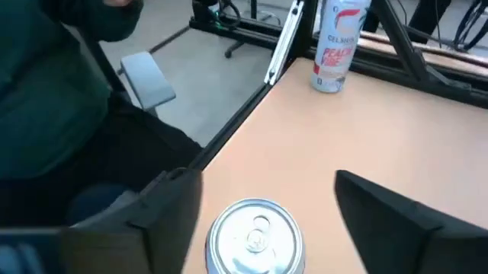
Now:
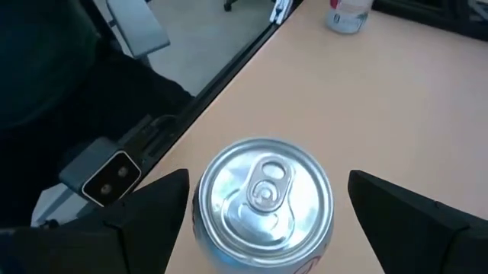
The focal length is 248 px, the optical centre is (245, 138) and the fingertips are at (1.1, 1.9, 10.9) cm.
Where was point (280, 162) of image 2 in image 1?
[266, 216]
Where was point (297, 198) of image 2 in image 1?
[277, 241]
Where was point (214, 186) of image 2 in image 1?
[220, 235]
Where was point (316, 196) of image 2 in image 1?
[291, 239]
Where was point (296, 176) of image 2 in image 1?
[276, 226]
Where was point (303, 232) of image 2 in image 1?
[283, 266]
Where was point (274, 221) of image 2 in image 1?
[261, 258]
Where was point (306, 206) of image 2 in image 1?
[283, 247]
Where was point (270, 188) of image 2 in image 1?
[259, 235]
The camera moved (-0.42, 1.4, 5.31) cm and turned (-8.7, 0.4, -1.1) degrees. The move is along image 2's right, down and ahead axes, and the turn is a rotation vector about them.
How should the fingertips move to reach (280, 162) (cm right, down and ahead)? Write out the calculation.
Same point in image 1: (266, 216)
Lens distortion: small
With the camera's turn undone = (266, 216) rotated by (8.7, -0.4, 1.1) degrees = (262, 177)
Shift in x = 262 - 280 = -18 px
Pixels from centre = 262 - 245 = 17 px
Depth = (focal length · move right - pixels from centre · move ahead) / shift = (248 · (-0.42) - 17 · 5.31) / (-18) = (-104.16 - 90.27) / (-18) = -194.43 / (-18) = 10.8 cm
Right of the camera = (x - centre x) · depth / focal length = (280 - 245) · 10.8 / 248 = 1.5 cm
Down from the camera = (y - centre y) · depth / focal length = (162 - 138) · 10.8 / 248 = 1.0 cm
From the fingertips = (right, down, depth) - fingertips = (1.5, 1.0, 10.8) - (1.1, 1.9, 10.9) = (0.4, -0.9, -0.1) cm
If I closed now, would that point be between the fingertips? yes
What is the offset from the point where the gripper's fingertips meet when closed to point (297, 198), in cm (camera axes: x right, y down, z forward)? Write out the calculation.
Same point in image 1: (277, 241)
Lens distortion: small
With the camera's turn undone = (277, 241) rotated by (8.7, -0.4, 1.1) degrees = (272, 200)
Shift in x = 272 - 297 = -25 px
Pixels from centre = 272 - 245 = 27 px
Depth = (focal length · move right - pixels from centre · move ahead) / shift = (248 · (-0.42) - 27 · 5.31) / (-25) = (-104.16 - 143.37) / (-25) = -247.53 / (-25) = 9.9 cm
Right of the camera = (x - centre x) · depth / focal length = (297 - 245) · 9.9 / 248 = 2.1 cm
Down from the camera = (y - centre y) · depth / focal length = (198 - 138) · 9.9 / 248 = 2.4 cm
From the fingertips = (right, down, depth) - fingertips = (2.1, 2.4, 9.9) - (1.1, 1.9, 10.9) = (1.0, 0.5, -1.0) cm
If I closed now, would that point be between the fingertips? yes
